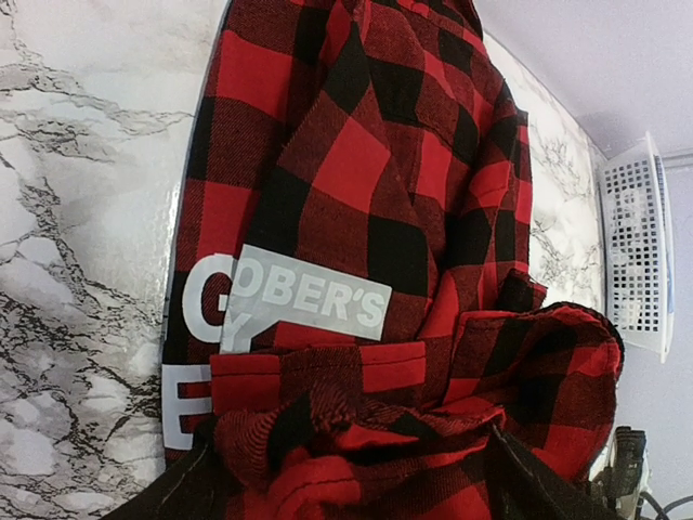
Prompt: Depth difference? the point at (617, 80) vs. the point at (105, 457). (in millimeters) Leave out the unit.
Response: 243

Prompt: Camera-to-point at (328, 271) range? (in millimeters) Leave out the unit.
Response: 164

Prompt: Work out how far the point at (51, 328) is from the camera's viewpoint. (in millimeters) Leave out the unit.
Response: 105

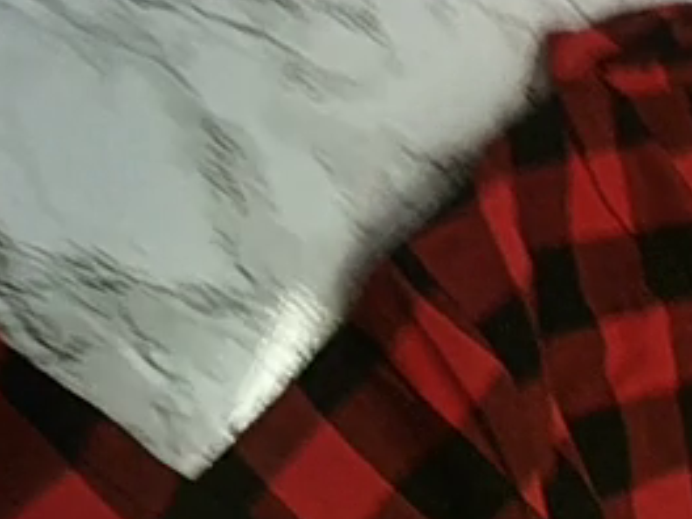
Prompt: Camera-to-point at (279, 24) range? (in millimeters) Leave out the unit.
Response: 379

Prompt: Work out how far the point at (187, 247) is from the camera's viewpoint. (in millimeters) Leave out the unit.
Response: 338

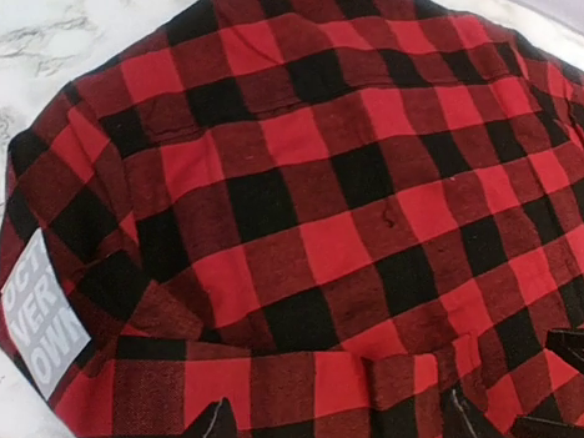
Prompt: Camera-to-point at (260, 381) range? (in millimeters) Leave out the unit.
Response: 215

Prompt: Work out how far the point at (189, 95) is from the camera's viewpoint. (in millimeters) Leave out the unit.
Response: 277

